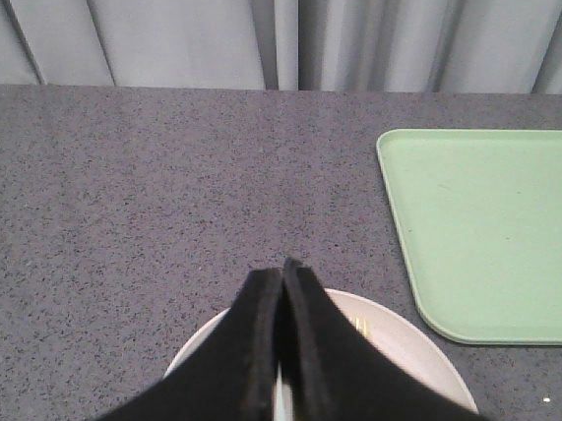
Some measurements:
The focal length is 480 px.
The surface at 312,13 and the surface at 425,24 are 13.5 cm apart.
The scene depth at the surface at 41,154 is 51.7 cm.
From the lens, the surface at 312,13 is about 57.5 cm away.
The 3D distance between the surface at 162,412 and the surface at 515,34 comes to 63.5 cm.
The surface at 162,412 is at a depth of 6.3 cm.
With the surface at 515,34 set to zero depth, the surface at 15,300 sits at -18.9 cm.
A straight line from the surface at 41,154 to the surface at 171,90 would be 17.9 cm long.
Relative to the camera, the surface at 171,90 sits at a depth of 61.6 cm.
